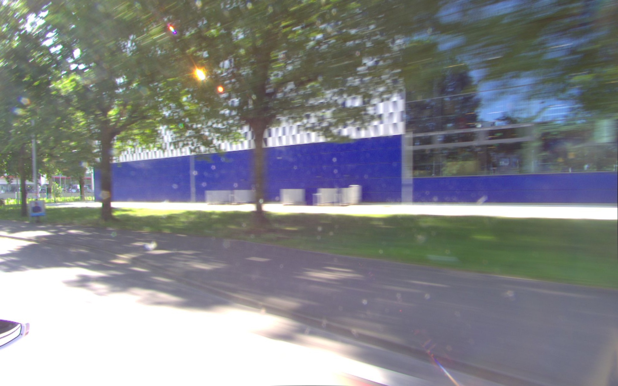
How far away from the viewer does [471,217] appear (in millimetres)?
13019

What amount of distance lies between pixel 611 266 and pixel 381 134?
18.5 metres

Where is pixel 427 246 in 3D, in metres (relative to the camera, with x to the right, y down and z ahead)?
(2.74, 1.07, 7.33)

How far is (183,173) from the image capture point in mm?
34004

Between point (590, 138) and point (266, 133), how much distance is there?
3117 centimetres

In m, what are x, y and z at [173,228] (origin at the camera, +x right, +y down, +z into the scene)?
(-5.70, 1.19, 13.25)

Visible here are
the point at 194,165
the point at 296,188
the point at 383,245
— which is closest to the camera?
the point at 383,245

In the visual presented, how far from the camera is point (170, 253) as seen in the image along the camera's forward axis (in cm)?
820

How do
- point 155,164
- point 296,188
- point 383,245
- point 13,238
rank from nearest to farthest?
point 383,245 < point 13,238 < point 296,188 < point 155,164

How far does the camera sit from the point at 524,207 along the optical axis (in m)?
17.5

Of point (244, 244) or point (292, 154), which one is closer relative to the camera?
point (244, 244)

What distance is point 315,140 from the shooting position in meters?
25.9

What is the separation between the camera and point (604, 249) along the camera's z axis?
258 inches

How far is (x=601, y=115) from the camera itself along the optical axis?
33.0 ft

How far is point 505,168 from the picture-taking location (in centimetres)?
1958

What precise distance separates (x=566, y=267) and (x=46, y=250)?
12924 millimetres

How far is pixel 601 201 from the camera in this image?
57.0 feet

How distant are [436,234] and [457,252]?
11.9 feet

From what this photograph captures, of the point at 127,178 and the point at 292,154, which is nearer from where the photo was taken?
the point at 292,154

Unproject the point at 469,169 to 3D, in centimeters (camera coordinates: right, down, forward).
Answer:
(1044, -187, 2060)

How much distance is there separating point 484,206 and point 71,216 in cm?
2570

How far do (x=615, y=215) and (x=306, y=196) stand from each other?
18.7 meters

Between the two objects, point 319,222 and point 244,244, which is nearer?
point 244,244
